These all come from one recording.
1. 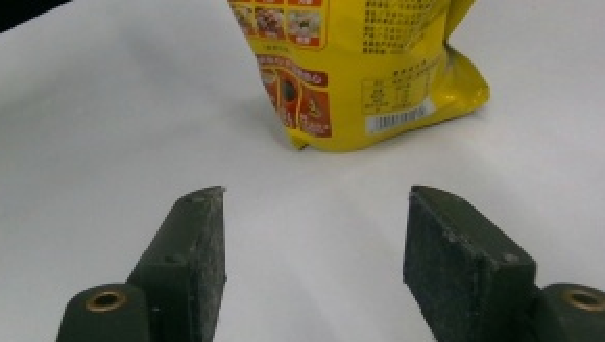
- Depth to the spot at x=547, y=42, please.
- 0.254 m
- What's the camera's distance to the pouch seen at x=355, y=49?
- 0.175 m
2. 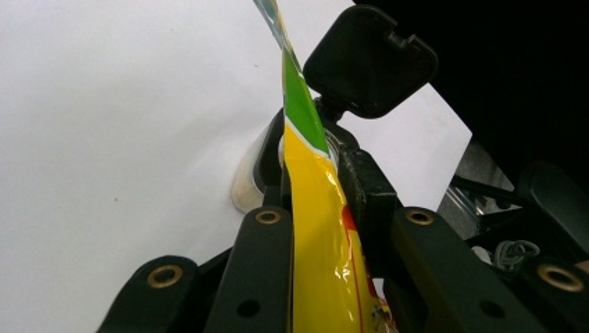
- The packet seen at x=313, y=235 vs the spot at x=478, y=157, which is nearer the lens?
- the packet seen at x=313, y=235
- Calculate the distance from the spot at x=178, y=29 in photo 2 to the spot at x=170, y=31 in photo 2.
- 0.008 m
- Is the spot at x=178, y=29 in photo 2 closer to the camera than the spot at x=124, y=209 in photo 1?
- nope
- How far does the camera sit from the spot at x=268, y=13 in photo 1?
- 0.183 m
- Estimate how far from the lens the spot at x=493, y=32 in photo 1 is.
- 0.267 m
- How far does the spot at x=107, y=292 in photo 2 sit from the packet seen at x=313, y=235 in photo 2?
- 0.201 m
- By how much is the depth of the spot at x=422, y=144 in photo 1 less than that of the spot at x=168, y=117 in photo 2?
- 0.044 m
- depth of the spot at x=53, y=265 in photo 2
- 0.201 m
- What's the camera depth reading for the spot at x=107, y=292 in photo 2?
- 0.210 m
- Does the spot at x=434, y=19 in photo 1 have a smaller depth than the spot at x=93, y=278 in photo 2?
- yep
